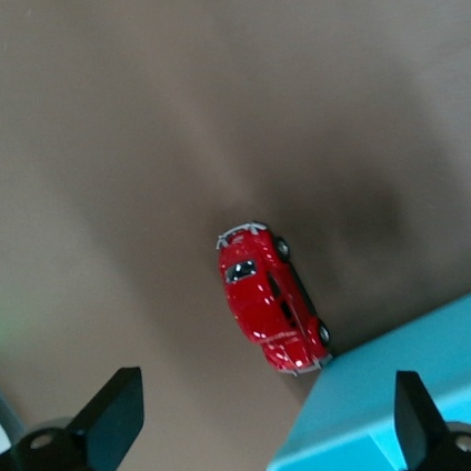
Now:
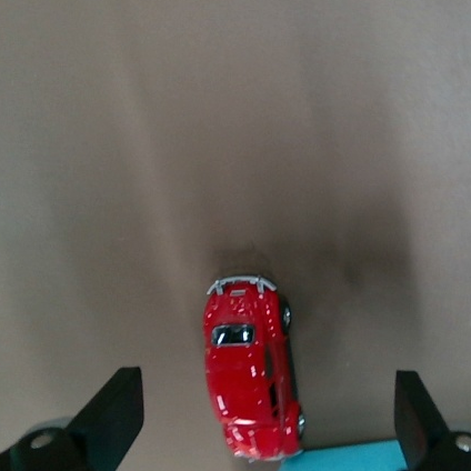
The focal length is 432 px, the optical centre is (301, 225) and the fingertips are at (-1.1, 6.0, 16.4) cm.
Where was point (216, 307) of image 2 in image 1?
[225, 257]
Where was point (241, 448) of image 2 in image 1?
[280, 363]
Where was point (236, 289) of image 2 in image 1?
[235, 238]
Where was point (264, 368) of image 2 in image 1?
[272, 290]
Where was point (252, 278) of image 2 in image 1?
[245, 225]
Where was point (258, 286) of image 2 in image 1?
[251, 229]
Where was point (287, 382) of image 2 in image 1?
[299, 300]
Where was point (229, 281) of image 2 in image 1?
[229, 233]
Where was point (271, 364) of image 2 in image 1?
[277, 286]
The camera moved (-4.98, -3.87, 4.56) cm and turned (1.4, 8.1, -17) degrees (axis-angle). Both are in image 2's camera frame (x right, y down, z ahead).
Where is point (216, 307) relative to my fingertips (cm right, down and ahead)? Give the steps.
Same point in image 1: (225, 257)
Lens distortion: small
Without the rotation = (225, 257) rotated by (-1.4, -8.1, 17) degrees = (153, 235)
Parallax in y = 235 - 307 = -72 px
Pixels from centre = 235 - 225 = 10 px
Depth = (focal length × move down - pixels from centre × move ahead) / parallax = (432 × (-3.87) - 10 × 4.56) / (-72) = (-1671.84 - 45.6) / (-72) = -1717.44 / (-72) = 23.9 cm
Right of the camera = (x - centre x) × depth / focal length = (216 - 301) × 23.9 / 432 = -4.7 cm
Down from the camera = (y - centre y) × depth / focal length = (307 - 225) × 23.9 / 432 = 4.5 cm
From the fingertips = (right, down, depth) - fingertips = (-4.7, 4.5, 23.9) - (-1.1, 6.0, 16.4) = (-3.6, -1.5, 7.5) cm
Between the fingers? no
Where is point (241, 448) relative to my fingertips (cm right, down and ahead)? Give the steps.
Same point in image 1: (280, 363)
Lens distortion: small
Without the rotation = (280, 363) rotated by (-1.4, -8.1, 17) degrees = (176, 356)
Parallax in y = 356 - 448 = -92 px
Pixels from centre = 356 - 225 = 131 px
Depth = (focal length × move down - pixels from centre × move ahead) / parallax = (432 × (-3.87) - 131 × 4.56) / (-92) = (-1671.84 - 597.36) / (-92) = -2269.2 / (-92) = 24.7 cm
Right of the camera ≈ -3.5 cm
Down from the camera ≈ 12.9 cm
From the fingertips = (right, down, depth) - fingertips = (-3.5, 12.9, 24.7) - (-1.1, 6.0, 16.4) = (-2.4, 6.9, 8.3) cm
Between the fingers? no
